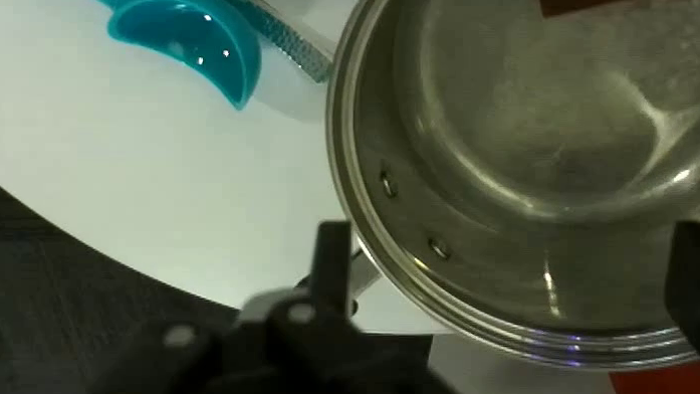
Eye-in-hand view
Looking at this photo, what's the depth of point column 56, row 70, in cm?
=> 38.3cm from the camera.
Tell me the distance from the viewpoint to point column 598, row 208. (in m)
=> 0.343m.
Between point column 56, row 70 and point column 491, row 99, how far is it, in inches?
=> I get 8.7in.
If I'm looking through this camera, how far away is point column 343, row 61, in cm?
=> Around 24.6cm.
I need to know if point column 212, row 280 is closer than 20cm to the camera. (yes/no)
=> No
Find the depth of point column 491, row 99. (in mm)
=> It's roughly 334mm from the lens.
